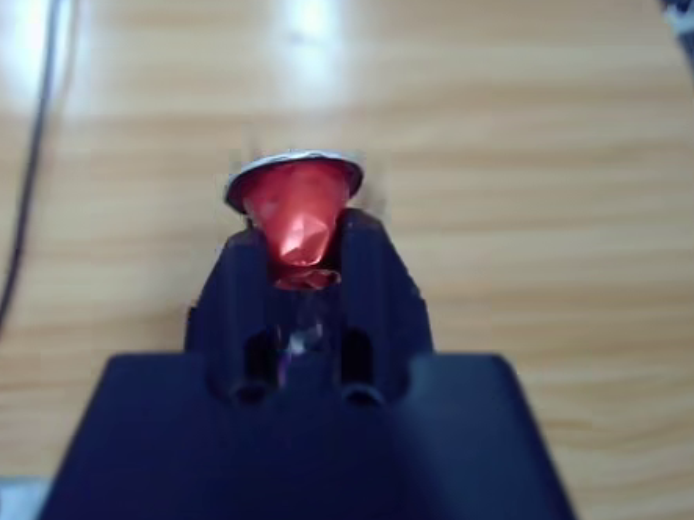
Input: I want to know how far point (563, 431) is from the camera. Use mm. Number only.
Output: 339
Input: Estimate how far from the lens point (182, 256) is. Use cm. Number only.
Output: 33.7
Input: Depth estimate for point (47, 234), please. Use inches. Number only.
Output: 12.8
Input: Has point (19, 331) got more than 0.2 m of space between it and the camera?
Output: Yes.
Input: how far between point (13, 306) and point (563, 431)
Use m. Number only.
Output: 0.392
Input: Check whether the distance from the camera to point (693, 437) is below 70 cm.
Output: Yes.
